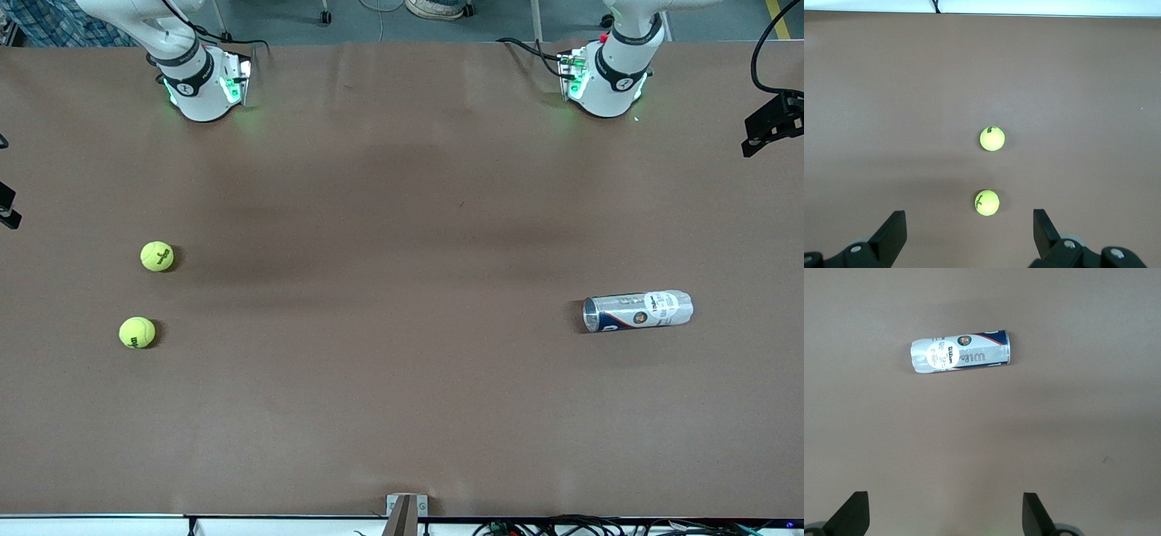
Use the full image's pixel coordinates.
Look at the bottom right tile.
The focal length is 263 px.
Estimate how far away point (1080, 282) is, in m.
0.58
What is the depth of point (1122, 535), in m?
0.71
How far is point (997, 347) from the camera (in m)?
0.56
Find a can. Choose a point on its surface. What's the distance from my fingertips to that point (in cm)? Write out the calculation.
Where the fingertips would meet: at (945, 508), depth: about 16.4 cm
Can: at (960, 353), depth: about 55.3 cm
Forward = object depth - fingertip depth = 55.3 - 16.4 = 38.9 cm
Right of the fingertips: about 0.8 cm
Down from the fingertips: about -17.9 cm
Straight-line distance = sqrt(forward^2 + right^2 + down^2) = sqrt(38.9^2 + 0.8^2 + (-17.9)^2) = 42.8 cm
